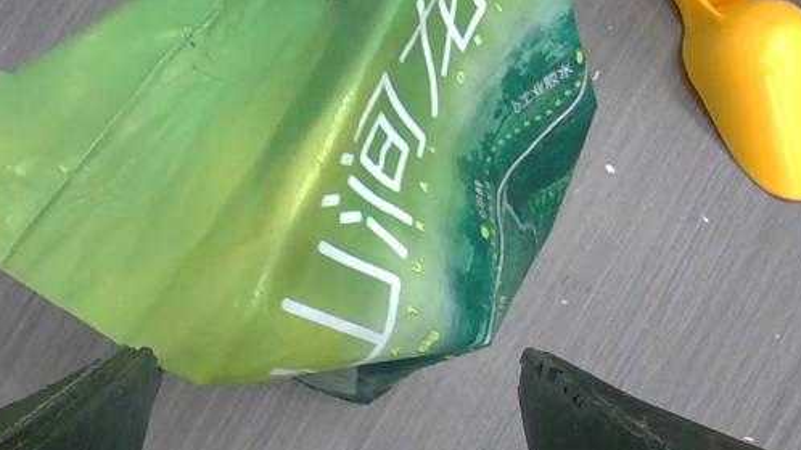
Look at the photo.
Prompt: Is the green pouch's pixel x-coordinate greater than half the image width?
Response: no

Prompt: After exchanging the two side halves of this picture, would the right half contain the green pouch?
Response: yes

